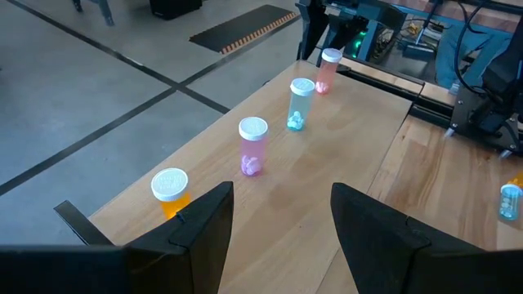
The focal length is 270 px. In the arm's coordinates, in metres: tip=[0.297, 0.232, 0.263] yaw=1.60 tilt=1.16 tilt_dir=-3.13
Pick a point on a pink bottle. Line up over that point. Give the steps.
Pink bottle: at (253, 127)
Going straight down, the gripper lands: below the image
Offset right in the image ~ -0.017 m
Offset up in the image ~ 0.123 m
Image right, in the arm's axes = (cos(yaw), sin(yaw)) = (cos(1.60), sin(1.60)) = (-0.029, 1.000)
Image up, in the arm's axes = (-sin(yaw), cos(yaw)) = (-1.000, -0.029)
Move = offset right * image right + offset up * image up = -0.017 * (-0.029, 1.000) + 0.123 * (-1.000, -0.029) = (-0.123, -0.021) m
New position = tip + move = (0.297, 0.232) + (-0.123, -0.021) = (0.174, 0.211) m
Length of the move = sqrt((-0.123)**2 + (-0.021)**2) = 0.125 m
Lined up before moving (within 0.02 m)? 0.125 >= 0.02, so no
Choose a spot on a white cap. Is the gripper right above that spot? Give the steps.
White cap: at (169, 182)
Going straight down, the gripper lands: below the image
Offset right in the image ~ -0.076 m
Offset up in the image ~ 0.056 m
Image right, in the arm's axes = (cos(yaw), sin(yaw)) = (cos(1.60), sin(1.60)) = (-0.029, 1.000)
Image up, in the arm's axes = (-sin(yaw), cos(yaw)) = (-1.000, -0.029)
Move = offset right * image right + offset up * image up = -0.076 * (-0.029, 1.000) + 0.056 * (-1.000, -0.029) = (-0.054, -0.078) m
New position = tip + move = (0.297, 0.232) + (-0.054, -0.078) = (0.243, 0.154) m
Length of the move = sqrt((-0.054)**2 + (-0.078)**2) = 0.095 m
Lined up (within 0.02 m)? 0.095 >= 0.02, so no
